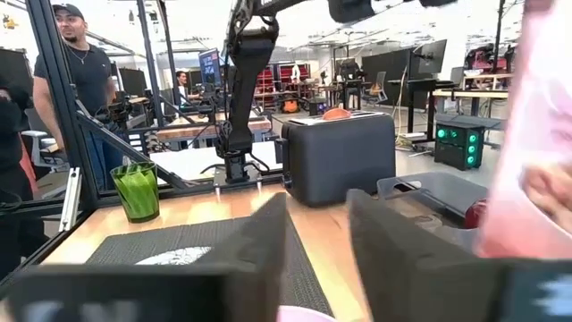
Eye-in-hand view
Looking through the camera, the spot at pixel [81, 178] is about 2 feet away.
As the crow flies, the spot at pixel [492, 157] to the spot at pixel [320, 215] is 12 feet.
The estimated depth of the spot at pixel [439, 77] from the camera is 12 feet.
The spot at pixel [458, 81] appears at a camera distance of 12 feet.
Comparing how far the spot at pixel [281, 93] and the spot at pixel [532, 166] are from the camera, the farther is the spot at pixel [281, 93].
